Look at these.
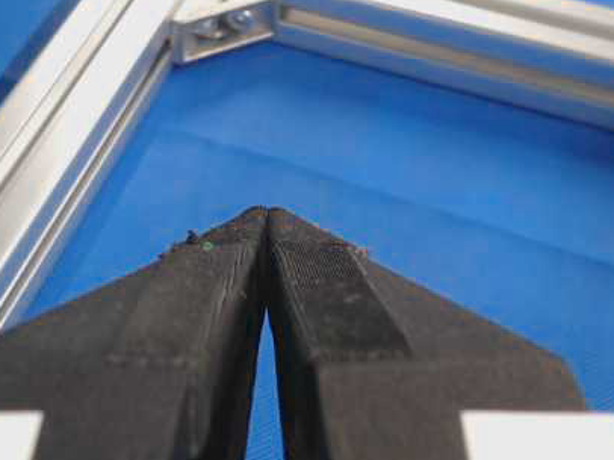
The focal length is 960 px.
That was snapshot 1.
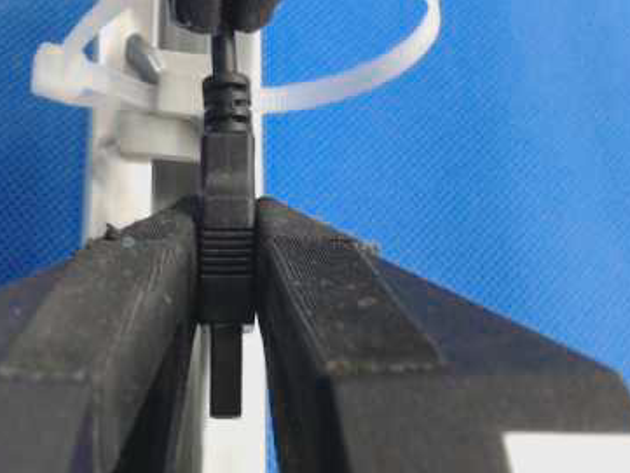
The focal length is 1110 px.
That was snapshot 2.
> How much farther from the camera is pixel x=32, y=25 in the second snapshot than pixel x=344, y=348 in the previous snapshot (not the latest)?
13.7 cm
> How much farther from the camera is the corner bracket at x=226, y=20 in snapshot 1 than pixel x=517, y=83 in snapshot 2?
10.0 cm
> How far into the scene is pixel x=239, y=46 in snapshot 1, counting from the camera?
35.5 cm
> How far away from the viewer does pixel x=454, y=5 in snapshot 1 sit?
33.5 cm
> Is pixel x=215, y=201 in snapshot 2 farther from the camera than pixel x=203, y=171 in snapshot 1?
no
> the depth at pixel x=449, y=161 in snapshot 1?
32.6 cm
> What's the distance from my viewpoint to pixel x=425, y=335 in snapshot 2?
8.8 cm
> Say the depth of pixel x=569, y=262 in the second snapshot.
22.8 cm
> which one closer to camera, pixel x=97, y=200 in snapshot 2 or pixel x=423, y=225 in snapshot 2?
pixel x=97, y=200 in snapshot 2
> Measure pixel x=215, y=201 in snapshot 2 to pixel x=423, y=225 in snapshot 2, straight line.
7.8 cm
